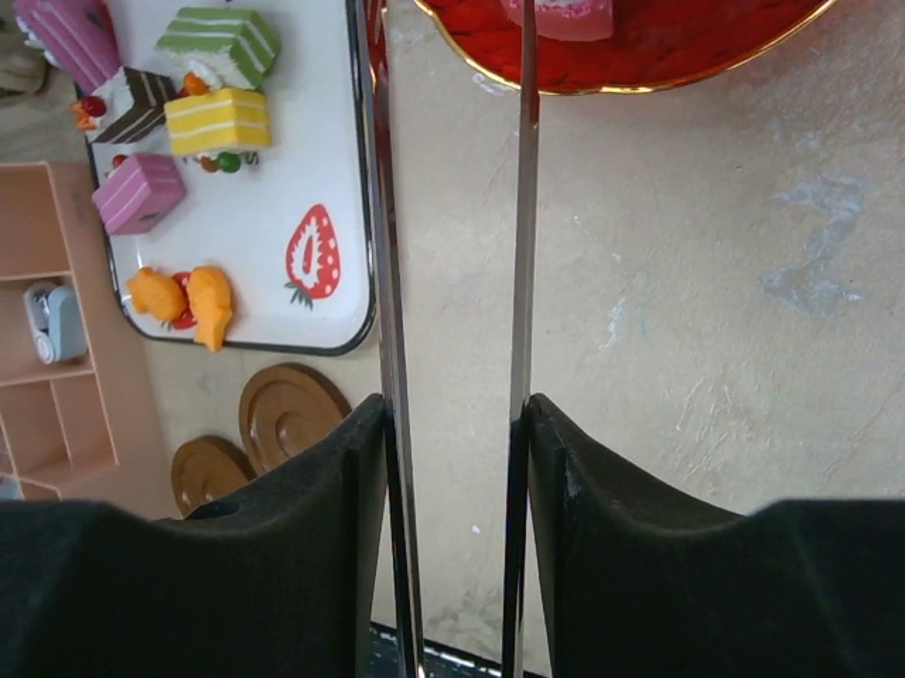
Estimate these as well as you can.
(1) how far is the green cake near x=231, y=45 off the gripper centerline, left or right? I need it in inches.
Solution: 4.9 inches to the left or so.
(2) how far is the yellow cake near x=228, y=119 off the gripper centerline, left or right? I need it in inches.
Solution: 5.4 inches to the left or so.
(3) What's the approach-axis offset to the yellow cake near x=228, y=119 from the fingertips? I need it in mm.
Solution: 231 millimetres in the pointing direction.
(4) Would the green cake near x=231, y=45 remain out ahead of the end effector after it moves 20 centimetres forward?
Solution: yes
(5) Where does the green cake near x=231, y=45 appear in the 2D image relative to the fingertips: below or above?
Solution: The green cake near x=231, y=45 appears above the fingertips in the 2D image.
